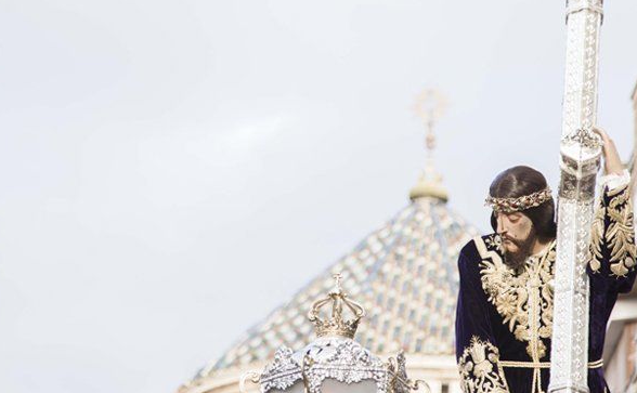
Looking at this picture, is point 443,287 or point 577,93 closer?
point 577,93

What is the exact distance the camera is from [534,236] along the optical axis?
28.1 ft

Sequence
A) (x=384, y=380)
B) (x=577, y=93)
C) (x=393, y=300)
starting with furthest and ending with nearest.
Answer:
(x=393, y=300)
(x=384, y=380)
(x=577, y=93)

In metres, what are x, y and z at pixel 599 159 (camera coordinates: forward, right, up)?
(8.07, 0.92, 0.12)

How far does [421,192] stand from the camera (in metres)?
44.7

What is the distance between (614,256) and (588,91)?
617 mm

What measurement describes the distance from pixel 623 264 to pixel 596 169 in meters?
0.43

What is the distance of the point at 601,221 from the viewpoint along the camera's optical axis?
8.34 m

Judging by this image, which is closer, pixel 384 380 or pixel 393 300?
pixel 384 380

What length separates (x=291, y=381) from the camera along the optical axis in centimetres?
1009

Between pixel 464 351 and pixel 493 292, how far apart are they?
0.23 m

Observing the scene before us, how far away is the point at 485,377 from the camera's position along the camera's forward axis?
8.40 meters

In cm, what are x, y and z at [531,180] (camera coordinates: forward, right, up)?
(840, 73, 6)

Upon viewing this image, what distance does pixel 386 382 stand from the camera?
33.3 ft

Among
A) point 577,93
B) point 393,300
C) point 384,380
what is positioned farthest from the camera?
point 393,300

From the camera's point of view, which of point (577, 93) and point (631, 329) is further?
point (631, 329)

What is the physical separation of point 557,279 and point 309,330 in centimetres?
3227

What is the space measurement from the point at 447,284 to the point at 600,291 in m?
32.6

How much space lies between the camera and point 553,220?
8.55 metres

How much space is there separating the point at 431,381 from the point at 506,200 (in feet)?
98.0

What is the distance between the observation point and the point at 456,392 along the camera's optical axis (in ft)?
126

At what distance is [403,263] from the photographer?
138 ft

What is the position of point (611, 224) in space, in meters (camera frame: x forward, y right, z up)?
(8.36, 1.00, -0.10)
